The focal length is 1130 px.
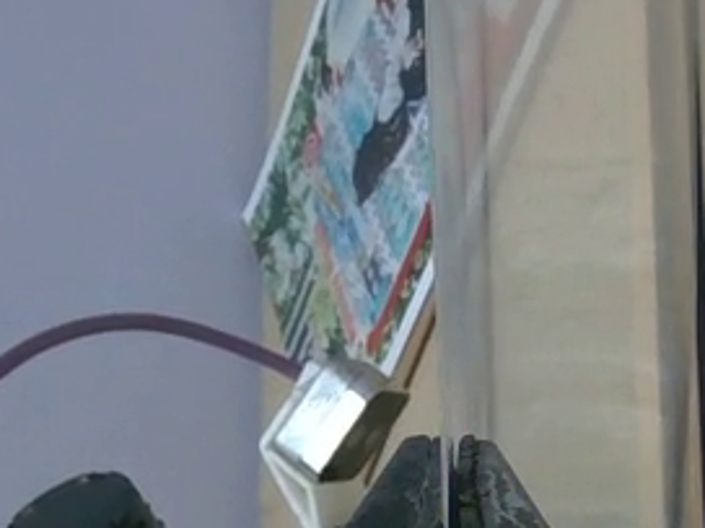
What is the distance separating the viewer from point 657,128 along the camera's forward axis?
0.41m

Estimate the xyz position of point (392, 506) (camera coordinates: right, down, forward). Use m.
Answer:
(0.004, 0.024, 0.114)

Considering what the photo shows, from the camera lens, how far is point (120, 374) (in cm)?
86.2

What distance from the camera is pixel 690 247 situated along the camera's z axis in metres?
0.41

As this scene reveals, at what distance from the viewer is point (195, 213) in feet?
2.97

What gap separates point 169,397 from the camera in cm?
87.3

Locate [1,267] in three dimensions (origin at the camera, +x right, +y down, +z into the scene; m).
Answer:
(-0.251, 0.003, 0.845)

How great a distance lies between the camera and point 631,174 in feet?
1.37

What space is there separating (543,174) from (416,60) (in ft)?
0.72

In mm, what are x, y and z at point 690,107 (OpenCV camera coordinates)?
(127, -59, 412)

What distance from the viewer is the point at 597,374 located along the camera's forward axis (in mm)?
415

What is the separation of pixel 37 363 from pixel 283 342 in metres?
0.18

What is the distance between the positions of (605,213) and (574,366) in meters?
0.06

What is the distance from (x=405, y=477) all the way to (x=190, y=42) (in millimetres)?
838

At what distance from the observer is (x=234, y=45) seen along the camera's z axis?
3.082ft

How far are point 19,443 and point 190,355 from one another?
13.8 centimetres

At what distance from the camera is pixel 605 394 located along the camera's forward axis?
41.2 centimetres

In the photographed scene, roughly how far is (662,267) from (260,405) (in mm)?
538
